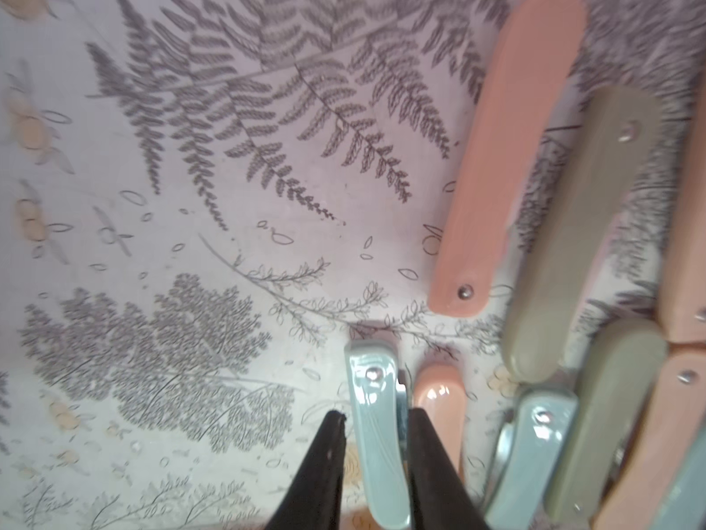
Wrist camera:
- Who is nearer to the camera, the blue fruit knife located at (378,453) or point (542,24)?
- point (542,24)
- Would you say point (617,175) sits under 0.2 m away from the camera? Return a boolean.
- true
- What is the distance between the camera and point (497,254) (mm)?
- about 99 mm
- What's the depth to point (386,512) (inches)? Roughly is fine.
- about 5 in
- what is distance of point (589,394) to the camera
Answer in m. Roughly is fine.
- about 0.11 m
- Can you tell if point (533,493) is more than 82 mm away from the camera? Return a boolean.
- true
